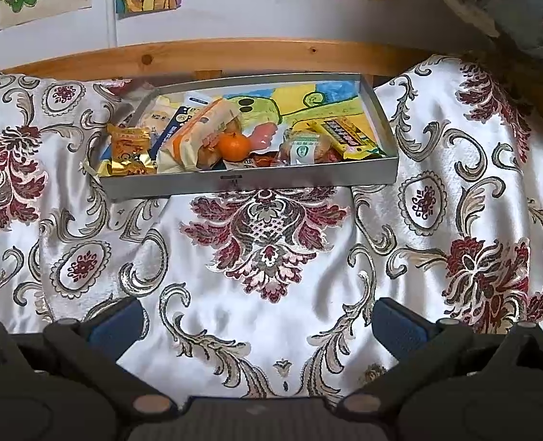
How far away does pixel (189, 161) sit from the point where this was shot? 0.369 m
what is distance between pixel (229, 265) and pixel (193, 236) 0.046 m
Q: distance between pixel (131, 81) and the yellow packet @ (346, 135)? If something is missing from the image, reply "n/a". 0.376 m
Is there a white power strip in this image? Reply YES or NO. NO
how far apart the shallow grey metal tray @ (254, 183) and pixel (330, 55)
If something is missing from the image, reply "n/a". 0.302 m
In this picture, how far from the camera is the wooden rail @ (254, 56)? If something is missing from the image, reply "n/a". 0.543 m
